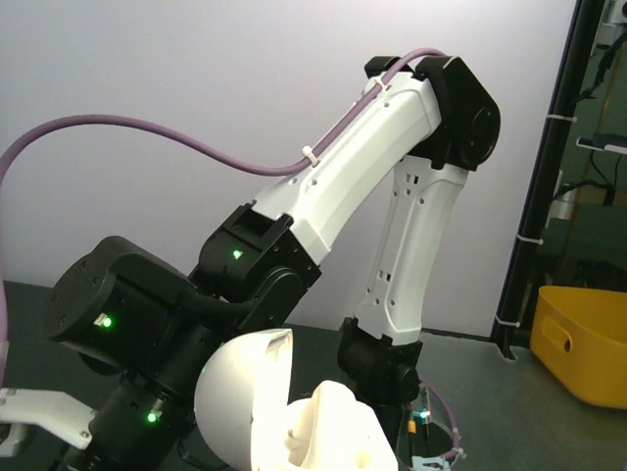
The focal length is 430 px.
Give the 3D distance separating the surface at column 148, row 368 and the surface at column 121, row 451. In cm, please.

~5.1 cm.

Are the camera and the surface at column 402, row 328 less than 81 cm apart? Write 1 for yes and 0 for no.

1

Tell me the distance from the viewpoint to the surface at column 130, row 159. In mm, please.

~783 mm.

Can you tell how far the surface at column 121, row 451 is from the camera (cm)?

~26.1 cm.

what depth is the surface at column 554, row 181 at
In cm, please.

~69.2 cm.

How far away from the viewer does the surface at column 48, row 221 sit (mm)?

~828 mm.

